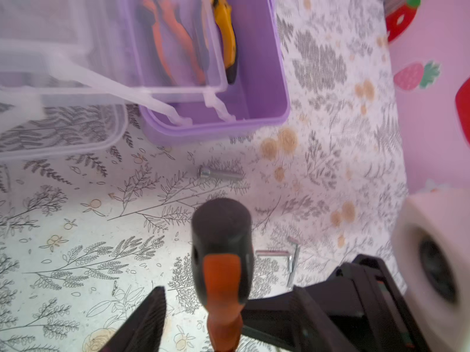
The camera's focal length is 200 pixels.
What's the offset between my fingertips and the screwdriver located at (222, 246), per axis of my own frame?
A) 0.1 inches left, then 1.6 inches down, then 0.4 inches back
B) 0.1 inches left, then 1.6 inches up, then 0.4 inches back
B)
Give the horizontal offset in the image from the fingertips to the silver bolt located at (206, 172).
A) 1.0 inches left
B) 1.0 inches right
A)
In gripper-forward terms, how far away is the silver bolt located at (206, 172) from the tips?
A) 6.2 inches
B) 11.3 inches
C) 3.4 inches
A)
